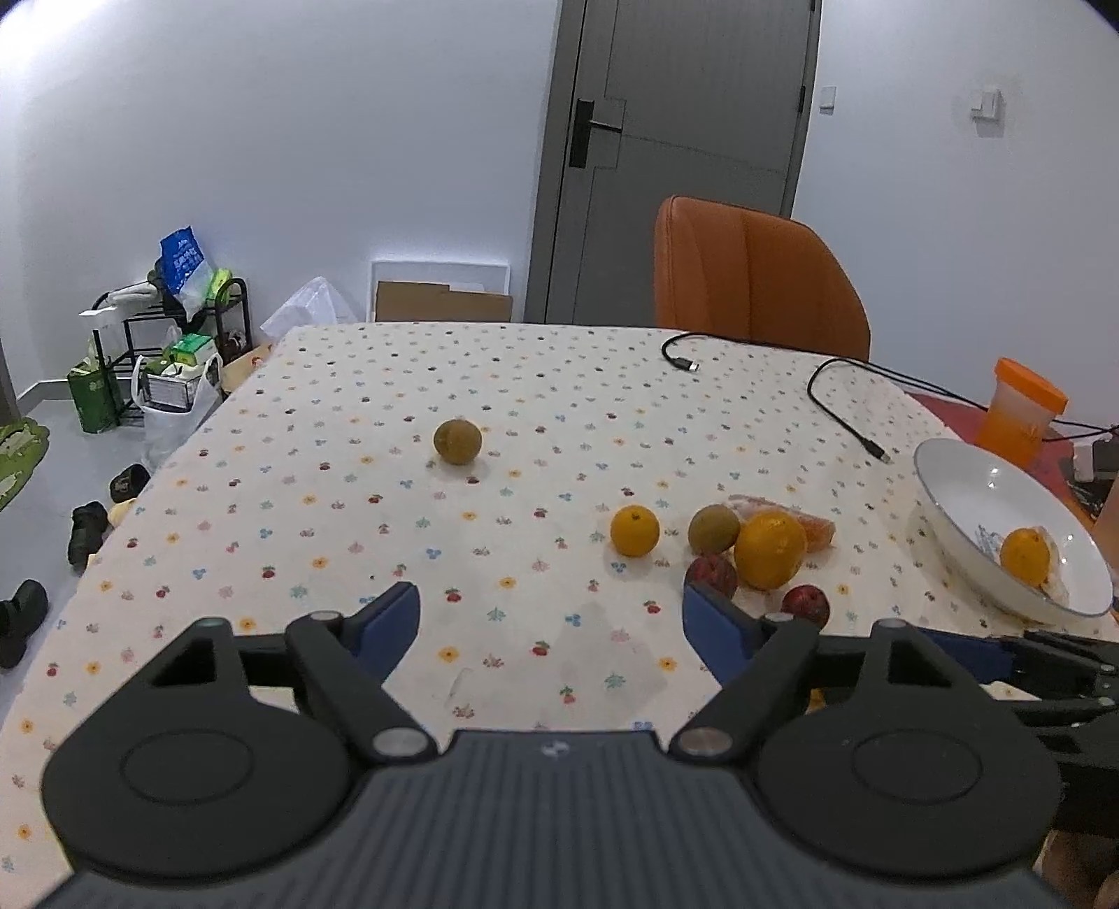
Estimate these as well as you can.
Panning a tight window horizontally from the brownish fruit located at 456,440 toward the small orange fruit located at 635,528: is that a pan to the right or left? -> right
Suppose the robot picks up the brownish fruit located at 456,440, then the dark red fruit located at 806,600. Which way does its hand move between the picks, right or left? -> right
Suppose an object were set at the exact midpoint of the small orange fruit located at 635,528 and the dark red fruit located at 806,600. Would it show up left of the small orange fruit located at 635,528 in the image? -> no
